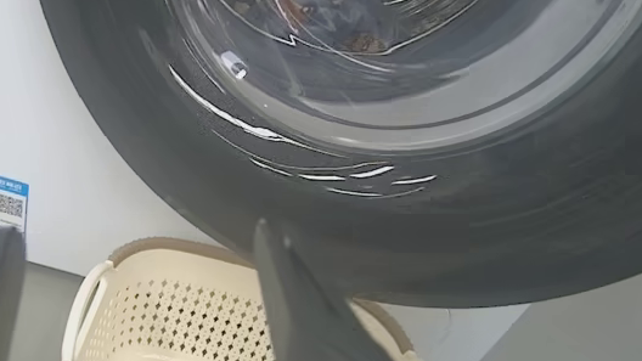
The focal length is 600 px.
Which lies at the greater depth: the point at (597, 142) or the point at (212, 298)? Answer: That's the point at (212, 298).
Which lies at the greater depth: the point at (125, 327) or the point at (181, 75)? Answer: That's the point at (125, 327).
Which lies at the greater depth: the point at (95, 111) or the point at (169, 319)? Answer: That's the point at (169, 319).
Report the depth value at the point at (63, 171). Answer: 0.548 m, roughly.
